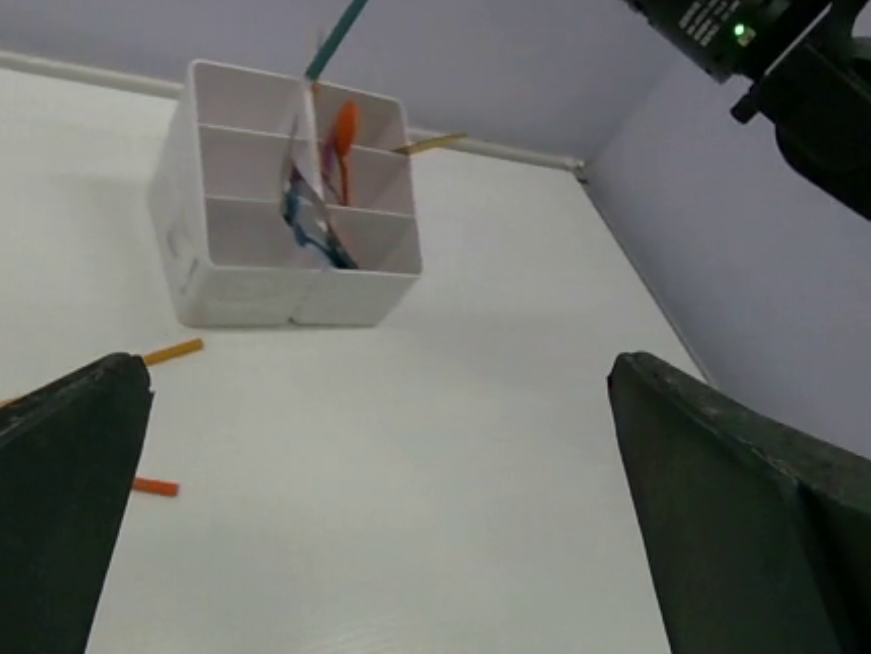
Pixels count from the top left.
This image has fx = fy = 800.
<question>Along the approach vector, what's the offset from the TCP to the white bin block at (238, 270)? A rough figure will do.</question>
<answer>27 cm.</answer>
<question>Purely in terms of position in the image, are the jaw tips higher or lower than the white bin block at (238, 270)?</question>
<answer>Lower.</answer>
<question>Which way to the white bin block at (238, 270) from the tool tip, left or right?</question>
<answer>Left.</answer>
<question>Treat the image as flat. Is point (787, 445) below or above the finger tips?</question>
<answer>Below.</answer>
